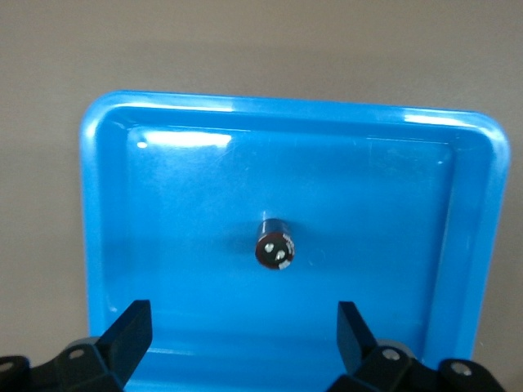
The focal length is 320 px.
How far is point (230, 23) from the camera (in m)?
0.256
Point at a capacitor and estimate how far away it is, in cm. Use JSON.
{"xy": [276, 243], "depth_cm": 23.4}
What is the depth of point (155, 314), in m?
0.298
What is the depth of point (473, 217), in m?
0.261
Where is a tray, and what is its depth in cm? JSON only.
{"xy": [286, 102], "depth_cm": 23.7}
